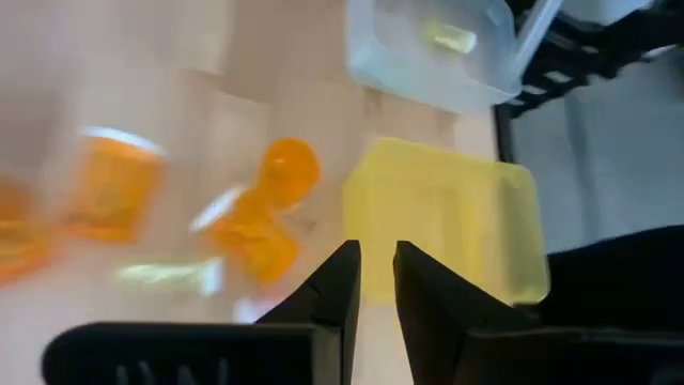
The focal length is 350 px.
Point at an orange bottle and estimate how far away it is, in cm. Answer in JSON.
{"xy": [248, 234], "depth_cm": 23.9}
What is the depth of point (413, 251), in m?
0.09
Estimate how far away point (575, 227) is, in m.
1.41
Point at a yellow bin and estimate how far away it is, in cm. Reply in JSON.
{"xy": [435, 198], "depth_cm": 36.1}
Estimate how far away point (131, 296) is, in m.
0.22
